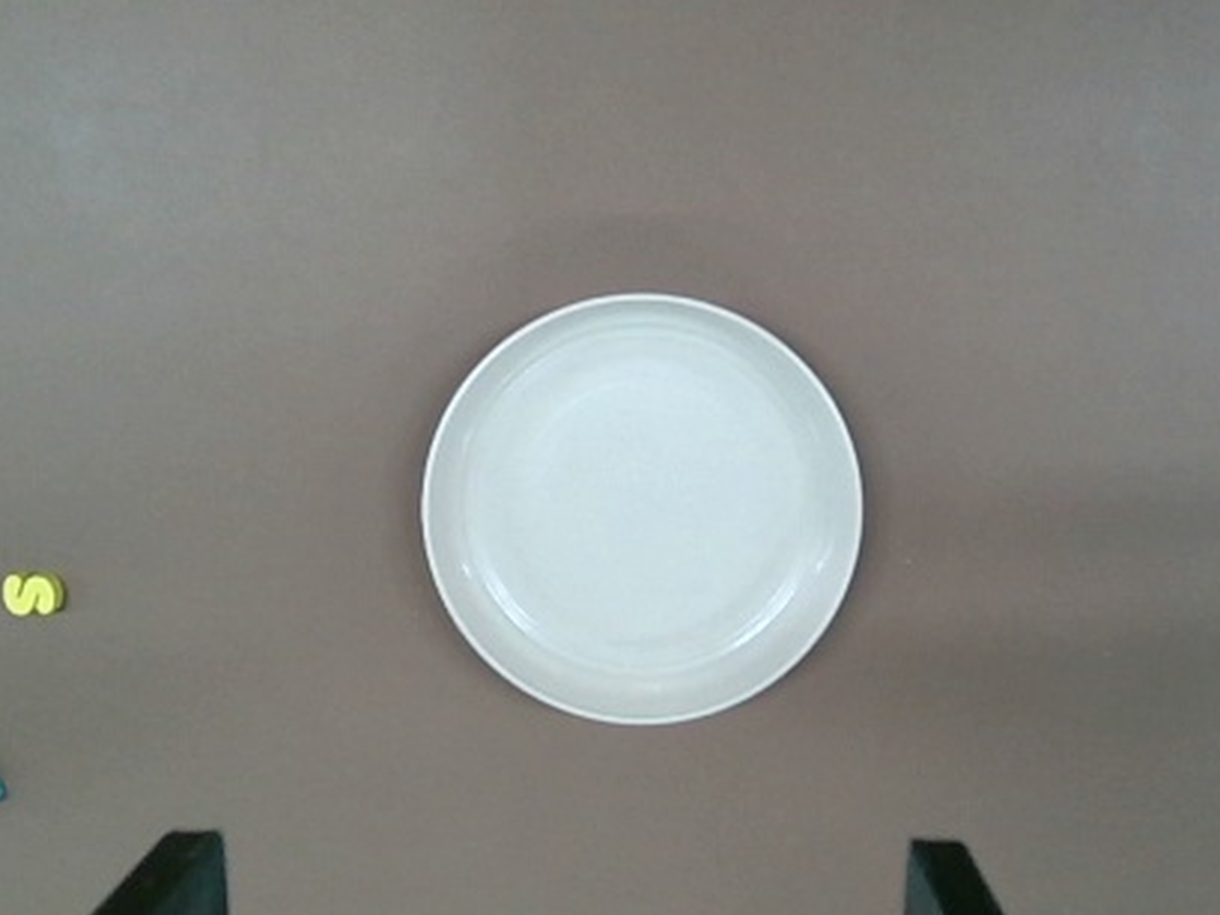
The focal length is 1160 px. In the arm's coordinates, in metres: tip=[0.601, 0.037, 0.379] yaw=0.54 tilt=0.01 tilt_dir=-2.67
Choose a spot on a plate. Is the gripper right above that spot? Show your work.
Plate: pixel (639, 508)
Spot straight below the gripper: (631, 481)
Offset right in the picture ≈ 0.004 m
Offset up in the picture ≈ -0.013 m
Picture right, in the arm's axes = (cos(yaw), sin(yaw)) = (cos(0.54), sin(0.54)) = (0.858, 0.514)
Picture up, in the arm's axes = (-sin(yaw), cos(yaw)) = (-0.514, 0.858)
Move = offset right × picture right + offset up × picture up = 0.004 × (0.858, 0.514) + (-0.013) × (-0.514, 0.858) = (0.010, -0.009) m
Target = tip + move = (0.601, 0.037) + (0.010, -0.009) = (0.611, 0.028) m
Distance to move = √(0.010² + (-0.009)²) = 0.013 m
Lined up (within 0.02 m)? 0.013 < 0.02, so yes
